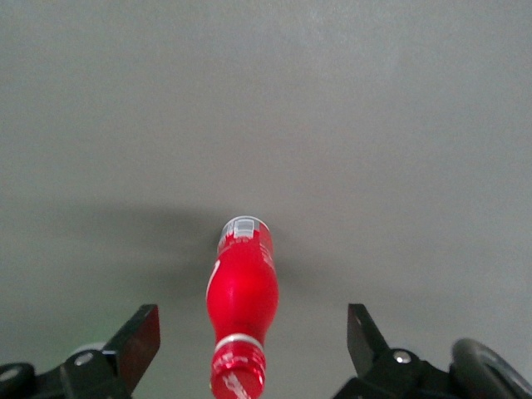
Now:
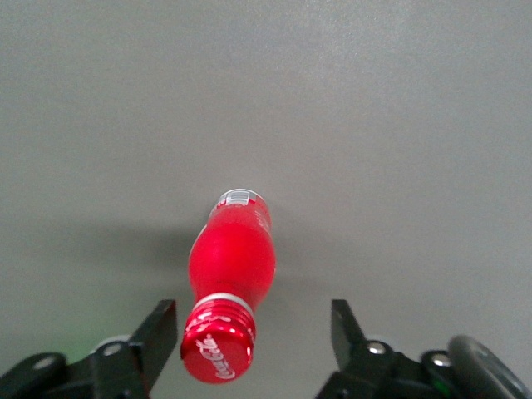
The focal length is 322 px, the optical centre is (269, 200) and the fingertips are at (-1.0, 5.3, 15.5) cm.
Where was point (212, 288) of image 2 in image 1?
[230, 329]
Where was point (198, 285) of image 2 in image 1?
[217, 324]
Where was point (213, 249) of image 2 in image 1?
[227, 291]
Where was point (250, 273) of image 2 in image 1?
[260, 312]
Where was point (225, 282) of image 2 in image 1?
[240, 323]
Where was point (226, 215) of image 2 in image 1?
[236, 253]
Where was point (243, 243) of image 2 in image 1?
[252, 284]
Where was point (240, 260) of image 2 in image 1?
[250, 299]
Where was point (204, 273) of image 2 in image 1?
[221, 314]
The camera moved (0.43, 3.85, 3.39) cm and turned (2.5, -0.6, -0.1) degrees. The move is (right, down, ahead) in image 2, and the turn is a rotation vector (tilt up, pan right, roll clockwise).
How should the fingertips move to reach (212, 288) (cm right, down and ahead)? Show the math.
Same point in image 1: (230, 329)
Lens distortion: small
Corrected for the turn = (230, 329) rotated by (-2.5, 0.6, 0.1) degrees = (232, 345)
Shift in y = 345 - 288 = 57 px
Pixels from centre = 345 - 200 = 145 px
Depth = (focal length * move down - pixels from centre * move ahead) / shift = (322 * 3.85 - 145 * 3.39) / 57 = (1239.7 - 491.55) / 57 = 748.15 / 57 = 13.1 cm
Right of the camera = (x - centre x) * depth / focal length = (212 - 269) * 13.1 / 322 = -2.3 cm
Down from the camera = (y - centre y) * depth / focal length = (288 - 200) * 13.1 / 322 = 3.6 cm
Offset = (right, down, depth) - fingertips = (-2.3, 3.6, 13.1) - (-1.0, 5.3, 15.5) = (-1.3, -1.7, -2.4) cm
Would closing now pinch that exact spot? no
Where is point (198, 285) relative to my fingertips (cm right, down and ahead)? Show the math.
Same point in image 1: (217, 324)
Lens distortion: small
Corrected for the turn = (217, 324) rotated by (-2.5, 0.6, 0.1) degrees = (219, 340)
Shift in y = 340 - 285 = 55 px
Pixels from centre = 340 - 200 = 140 px
Depth = (focal length * move down - pixels from centre * move ahead) / shift = (322 * 3.85 - 140 * 3.39) / 55 = (1239.7 - 474.6) / 55 = 765.1 / 55 = 13.9 cm
Right of the camera = (x - centre x) * depth / focal length = (198 - 269) * 13.9 / 322 = -3.1 cm
Down from the camera = (y - centre y) * depth / focal length = (285 - 200) * 13.9 / 322 = 3.7 cm
Offset = (right, down, depth) - fingertips = (-3.1, 3.7, 13.9) - (-1.0, 5.3, 15.5) = (-2.1, -1.6, -1.6) cm
Would closing now pinch that exact spot? no
